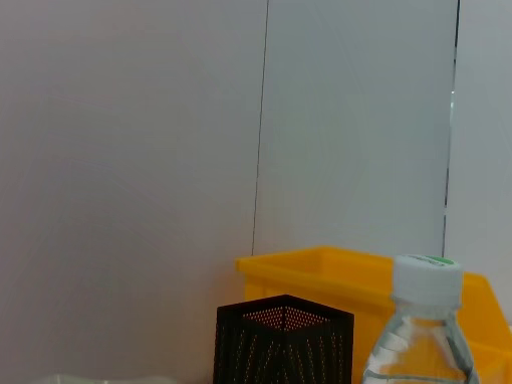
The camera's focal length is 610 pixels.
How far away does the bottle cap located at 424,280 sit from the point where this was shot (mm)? 274 mm
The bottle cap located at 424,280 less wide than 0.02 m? no
